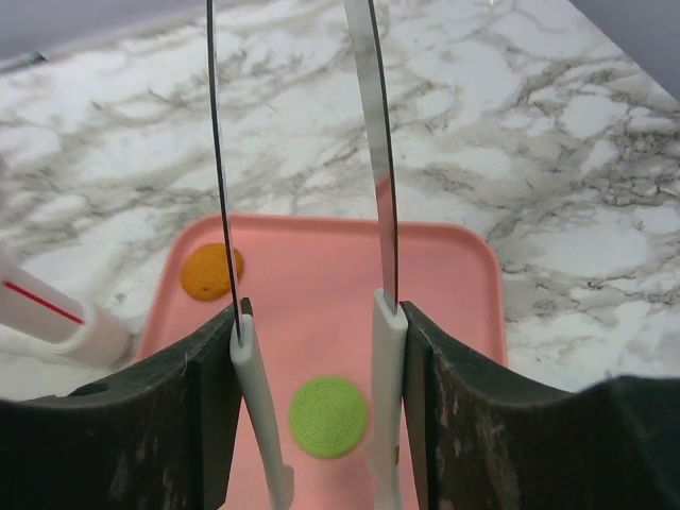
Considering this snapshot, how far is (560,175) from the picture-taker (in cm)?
31.0

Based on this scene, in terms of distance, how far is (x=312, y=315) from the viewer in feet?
0.885

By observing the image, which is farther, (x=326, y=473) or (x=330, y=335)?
(x=330, y=335)

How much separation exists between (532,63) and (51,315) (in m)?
0.406

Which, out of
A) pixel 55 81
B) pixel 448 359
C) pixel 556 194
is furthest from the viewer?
pixel 55 81

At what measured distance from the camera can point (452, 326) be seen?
26.0 centimetres

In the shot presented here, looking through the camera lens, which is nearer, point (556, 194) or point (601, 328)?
point (601, 328)

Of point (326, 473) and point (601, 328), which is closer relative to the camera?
point (326, 473)

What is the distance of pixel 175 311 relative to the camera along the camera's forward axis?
276 millimetres

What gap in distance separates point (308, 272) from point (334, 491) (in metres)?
0.132

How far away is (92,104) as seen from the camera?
1.241ft

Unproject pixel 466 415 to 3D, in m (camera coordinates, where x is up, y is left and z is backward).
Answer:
(-0.028, -0.022, -0.073)

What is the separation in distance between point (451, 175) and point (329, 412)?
19.2 centimetres

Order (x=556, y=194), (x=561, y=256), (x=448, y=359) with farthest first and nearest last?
1. (x=556, y=194)
2. (x=561, y=256)
3. (x=448, y=359)

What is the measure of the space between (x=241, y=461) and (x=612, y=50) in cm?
44.5

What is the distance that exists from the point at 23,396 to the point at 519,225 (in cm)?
34.6

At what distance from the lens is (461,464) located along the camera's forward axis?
0.250ft

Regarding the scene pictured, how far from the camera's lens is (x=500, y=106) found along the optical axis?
346 mm

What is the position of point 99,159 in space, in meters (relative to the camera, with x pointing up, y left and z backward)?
(0.082, 0.205, -0.346)

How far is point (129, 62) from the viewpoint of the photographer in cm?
40.2

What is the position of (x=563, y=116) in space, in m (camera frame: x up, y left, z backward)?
(0.116, -0.180, -0.337)

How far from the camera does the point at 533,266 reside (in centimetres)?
27.9

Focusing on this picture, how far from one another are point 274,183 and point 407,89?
0.477 feet
